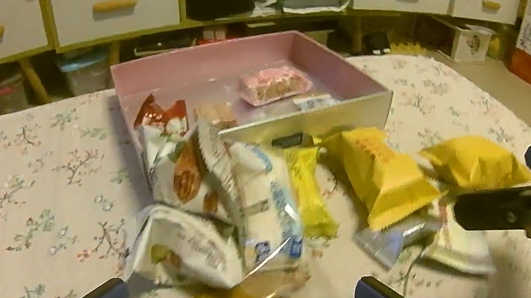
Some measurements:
Which one's nearer, the pink box or the pink packet located at (274,83)?
A) the pink packet
B) the pink box
-> A)
Roughly how long would you say the white packet located at (179,247) is?
A) 18 mm
B) 69 mm
C) 36 mm
-> B)
